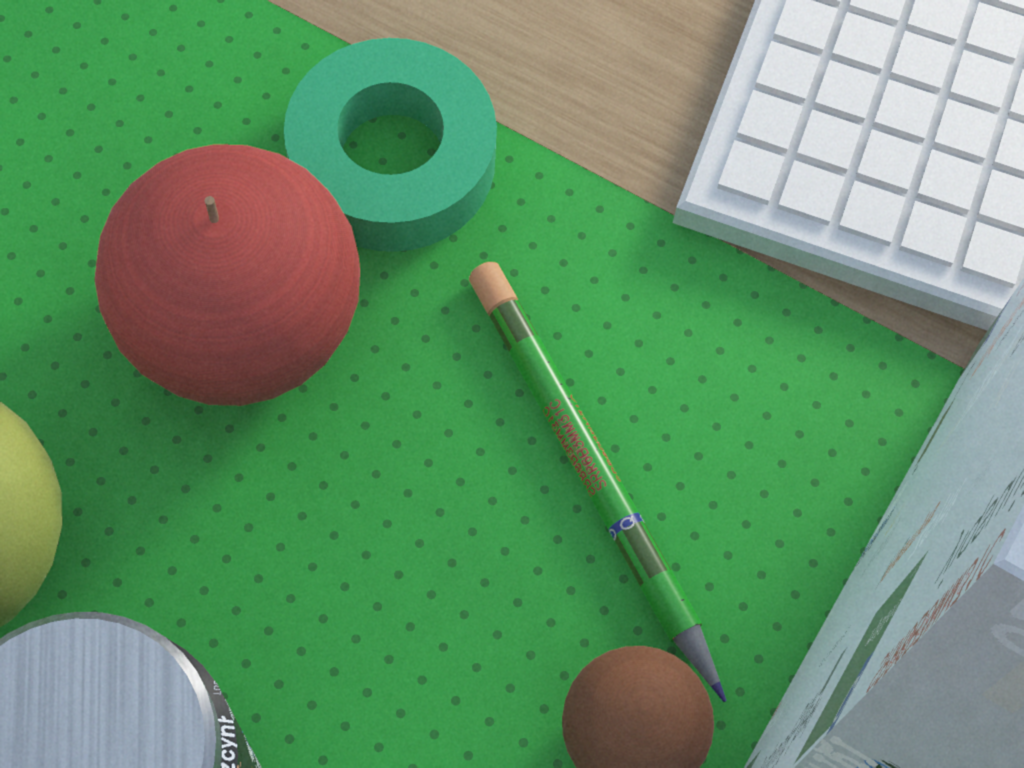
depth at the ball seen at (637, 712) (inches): 18
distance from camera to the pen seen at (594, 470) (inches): 20
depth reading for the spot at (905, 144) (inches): 21
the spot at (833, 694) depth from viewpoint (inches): 13
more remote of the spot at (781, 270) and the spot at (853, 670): spot at (781, 270)
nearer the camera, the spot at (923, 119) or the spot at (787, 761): spot at (787, 761)
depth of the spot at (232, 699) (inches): 19
